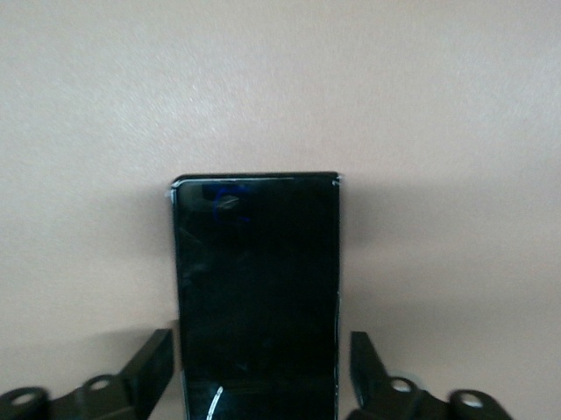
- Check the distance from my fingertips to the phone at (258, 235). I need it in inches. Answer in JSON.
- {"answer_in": 2.8}
